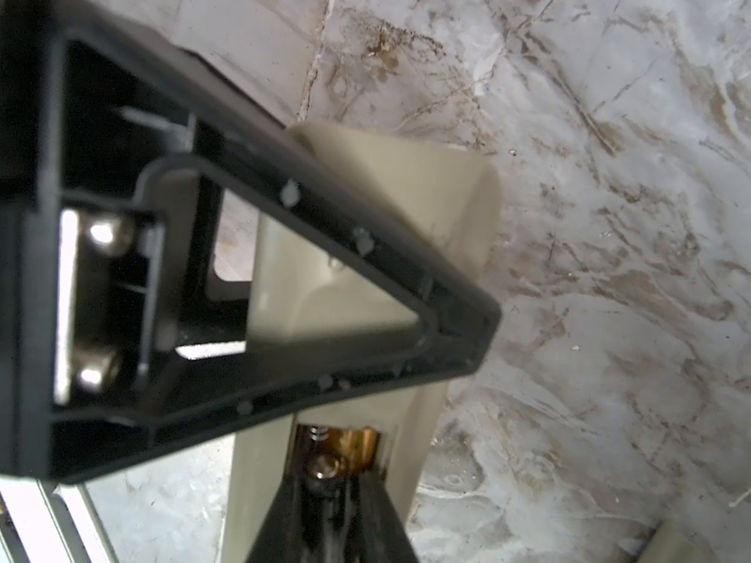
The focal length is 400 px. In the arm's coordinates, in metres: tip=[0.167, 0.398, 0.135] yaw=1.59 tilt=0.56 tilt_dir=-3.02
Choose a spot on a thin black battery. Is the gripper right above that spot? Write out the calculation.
Thin black battery: pixel (325, 539)
Going straight down, the gripper lands at: (325, 495)
Gap right in the image: about 0.001 m
Gap up in the image: about -0.005 m
Image right, in the arm's axes = (cos(yaw), sin(yaw)) = (cos(1.59), sin(1.59)) = (-0.019, 1.000)
Image up, in the arm's axes = (-sin(yaw), cos(yaw)) = (-1.000, -0.019)
Move = gap right * image right + gap up * image up = 0.001 * (-0.019, 1.000) + (-0.005) * (-1.000, -0.019) = (0.005, 0.001) m
Goal = tip + move = (0.167, 0.398) + (0.005, 0.001) = (0.172, 0.399) m
Distance to move = sqrt(0.005^2 + 0.001^2) = 0.005 m
Lined up (within 0.02 m)? 0.005 < 0.02, so yes
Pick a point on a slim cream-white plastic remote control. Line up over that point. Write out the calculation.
Slim cream-white plastic remote control: pixel (453, 207)
Going straight down, the gripper lands at: (325, 495)
Gap right in the image: about 0.026 m
Gap up in the image: about 0.060 m
Image right, in the arm's axes = (cos(yaw), sin(yaw)) = (cos(1.59), sin(1.59)) = (-0.019, 1.000)
Image up, in the arm's axes = (-sin(yaw), cos(yaw)) = (-1.000, -0.019)
Move = gap right * image right + gap up * image up = 0.026 * (-0.019, 1.000) + 0.060 * (-1.000, -0.019) = (-0.060, 0.025) m
Goal = tip + move = (0.167, 0.398) + (-0.060, 0.025) = (0.107, 0.423) m
Distance to move = sqrt((-0.060)^2 + 0.025^2) = 0.065 m
Lined up to begin with (within 0.02 m)? 0.065 >= 0.02, so no
